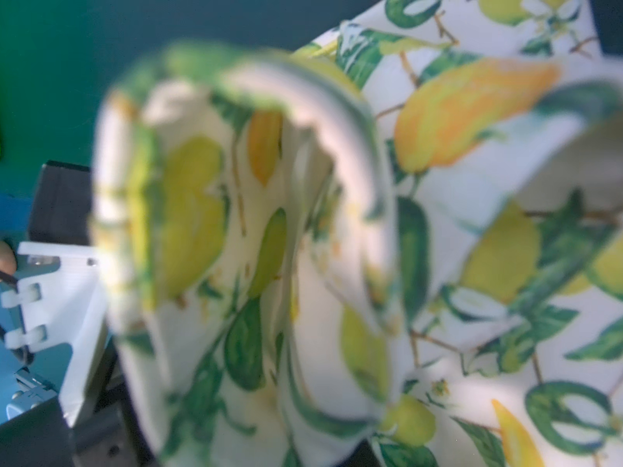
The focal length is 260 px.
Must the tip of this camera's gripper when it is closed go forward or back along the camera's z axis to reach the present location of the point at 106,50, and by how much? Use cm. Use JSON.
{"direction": "forward", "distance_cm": 9.3}

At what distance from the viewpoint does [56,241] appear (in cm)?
10.3

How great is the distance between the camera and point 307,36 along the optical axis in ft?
0.430

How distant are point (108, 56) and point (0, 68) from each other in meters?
0.171

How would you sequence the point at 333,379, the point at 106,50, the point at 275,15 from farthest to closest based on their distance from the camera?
the point at 106,50
the point at 275,15
the point at 333,379

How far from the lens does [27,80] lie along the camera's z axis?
23.6cm

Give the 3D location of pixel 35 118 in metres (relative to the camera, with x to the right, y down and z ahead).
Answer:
(-0.274, -0.107, 0.247)

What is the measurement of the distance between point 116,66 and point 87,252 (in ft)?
0.529

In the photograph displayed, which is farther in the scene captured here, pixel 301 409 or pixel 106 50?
pixel 106 50

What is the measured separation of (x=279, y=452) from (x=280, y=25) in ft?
0.551

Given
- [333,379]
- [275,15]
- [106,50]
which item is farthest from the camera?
[106,50]

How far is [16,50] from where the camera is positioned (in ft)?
0.755

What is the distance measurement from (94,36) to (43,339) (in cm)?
20.7

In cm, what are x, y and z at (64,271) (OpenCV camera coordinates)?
(-10.2, 1.4, 10.4)

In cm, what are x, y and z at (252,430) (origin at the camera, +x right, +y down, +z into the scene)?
(-1.4, 4.2, 6.1)

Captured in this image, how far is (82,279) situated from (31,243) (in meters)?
0.025

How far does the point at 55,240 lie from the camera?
103mm

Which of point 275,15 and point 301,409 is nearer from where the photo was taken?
point 301,409

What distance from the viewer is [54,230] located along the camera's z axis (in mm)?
103

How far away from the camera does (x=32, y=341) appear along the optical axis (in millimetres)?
104

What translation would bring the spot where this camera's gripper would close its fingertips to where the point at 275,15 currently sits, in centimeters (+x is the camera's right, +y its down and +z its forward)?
(-2.1, -15.6, 3.9)

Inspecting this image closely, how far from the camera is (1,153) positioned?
0.289 metres

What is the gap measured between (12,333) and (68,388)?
5.0 centimetres

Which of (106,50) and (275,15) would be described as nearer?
(275,15)

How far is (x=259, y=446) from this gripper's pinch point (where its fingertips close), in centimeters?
3.9

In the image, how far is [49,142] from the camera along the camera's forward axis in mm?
248
